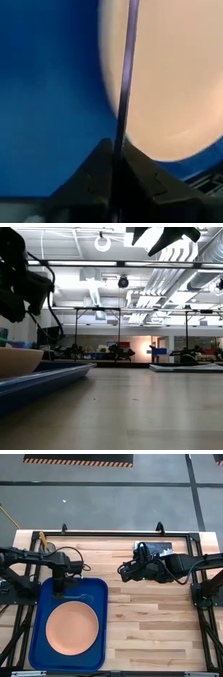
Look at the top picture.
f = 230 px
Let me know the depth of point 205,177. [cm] About 39.1 cm
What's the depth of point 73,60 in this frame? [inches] About 5.5 in
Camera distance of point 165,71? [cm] About 19.2 cm
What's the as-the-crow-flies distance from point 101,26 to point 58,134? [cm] About 8.4 cm
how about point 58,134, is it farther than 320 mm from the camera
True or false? False
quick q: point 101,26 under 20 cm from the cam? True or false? True
